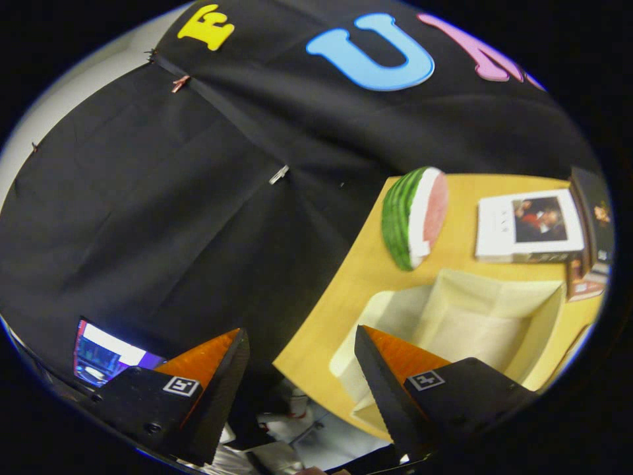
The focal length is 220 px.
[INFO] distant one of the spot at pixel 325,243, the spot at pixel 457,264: spot at pixel 325,243
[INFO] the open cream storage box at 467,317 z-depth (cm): 30.7
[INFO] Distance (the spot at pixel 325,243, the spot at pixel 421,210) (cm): 67.1
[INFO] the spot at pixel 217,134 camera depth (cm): 74.7
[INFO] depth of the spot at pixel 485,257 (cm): 35.1
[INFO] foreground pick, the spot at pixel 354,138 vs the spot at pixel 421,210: spot at pixel 421,210
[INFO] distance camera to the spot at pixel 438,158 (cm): 62.0
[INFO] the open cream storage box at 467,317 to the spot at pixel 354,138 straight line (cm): 72.2
